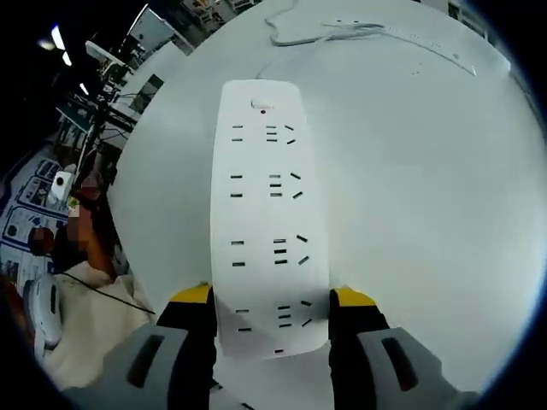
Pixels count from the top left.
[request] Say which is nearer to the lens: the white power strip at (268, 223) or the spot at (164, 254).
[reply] The white power strip at (268, 223), by the look of it.
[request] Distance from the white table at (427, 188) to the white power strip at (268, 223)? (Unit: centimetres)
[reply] Best guess: 13.1 centimetres.
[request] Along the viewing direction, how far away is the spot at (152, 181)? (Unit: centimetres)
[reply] Somewhere near 25.0 centimetres.
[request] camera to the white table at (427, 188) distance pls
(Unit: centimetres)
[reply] Roughly 10.6 centimetres from the viewpoint.
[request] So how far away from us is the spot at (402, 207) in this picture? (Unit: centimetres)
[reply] Somewhere near 11.3 centimetres.
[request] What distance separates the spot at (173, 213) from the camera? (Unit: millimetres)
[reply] Close to 208 millimetres.
